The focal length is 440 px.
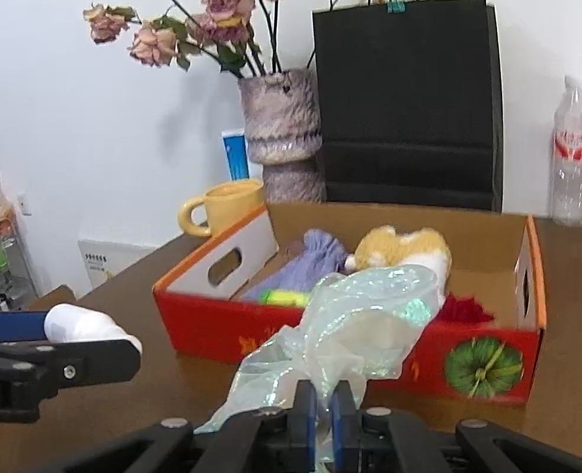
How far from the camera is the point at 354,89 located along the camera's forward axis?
1.930 feet

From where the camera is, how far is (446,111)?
0.526 metres

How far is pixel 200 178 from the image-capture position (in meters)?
0.976

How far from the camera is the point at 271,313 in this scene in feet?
1.095

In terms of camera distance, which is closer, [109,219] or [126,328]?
[126,328]

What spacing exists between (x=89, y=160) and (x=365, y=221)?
963mm

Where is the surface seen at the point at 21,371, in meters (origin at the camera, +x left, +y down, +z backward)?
(0.086, 0.039, -0.115)

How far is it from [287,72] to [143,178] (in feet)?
1.890

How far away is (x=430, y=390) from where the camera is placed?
0.304 m

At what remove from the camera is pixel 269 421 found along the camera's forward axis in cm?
9.2

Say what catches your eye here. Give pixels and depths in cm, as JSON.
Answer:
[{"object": "crumpled iridescent plastic bag", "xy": [352, 322], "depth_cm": 13.9}]

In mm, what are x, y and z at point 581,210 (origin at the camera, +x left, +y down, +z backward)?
(-419, -50, -542)

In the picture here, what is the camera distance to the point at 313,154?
0.705m

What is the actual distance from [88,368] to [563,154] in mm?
615

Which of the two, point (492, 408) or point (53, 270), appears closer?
point (492, 408)

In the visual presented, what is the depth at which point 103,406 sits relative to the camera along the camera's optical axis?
350 mm

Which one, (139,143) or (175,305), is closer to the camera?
(175,305)

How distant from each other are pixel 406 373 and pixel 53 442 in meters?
0.302
